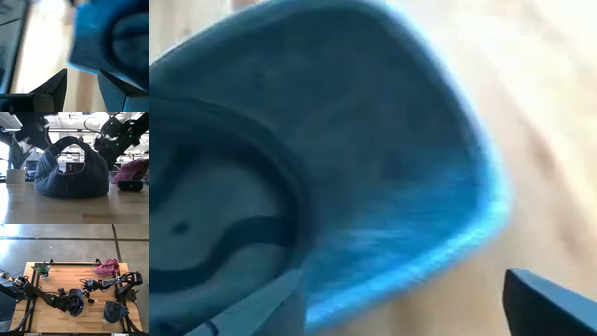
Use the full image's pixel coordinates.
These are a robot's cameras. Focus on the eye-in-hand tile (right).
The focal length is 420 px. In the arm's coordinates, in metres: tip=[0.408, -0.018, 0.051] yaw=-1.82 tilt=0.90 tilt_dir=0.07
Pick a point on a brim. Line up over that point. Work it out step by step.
Brim: at (379, 162)
Where the gripper would land: (452, 327)
Error right in the picture ≈ -0.024 m
Error up in the picture ≈ 0.071 m
Picture right, in the arm's axes = (cos(yaw), sin(yaw)) = (cos(-1.82), sin(-1.82)) = (-0.247, -0.969)
Picture up, in the arm's axes = (-sin(yaw), cos(yaw)) = (0.969, -0.247)
Move = error right · picture right + error up · picture up = -0.024 · (-0.247, -0.969) + 0.071 · (0.969, -0.247) = (0.075, 0.006) m
New position = tip + move = (0.408, -0.018) + (0.075, 0.006) = (0.483, -0.012) m
Distance to move = √(0.075² + 0.006²) = 0.075 m
Lined up before moving (within 0.02 m)? 0.075 ≥ 0.02, so no
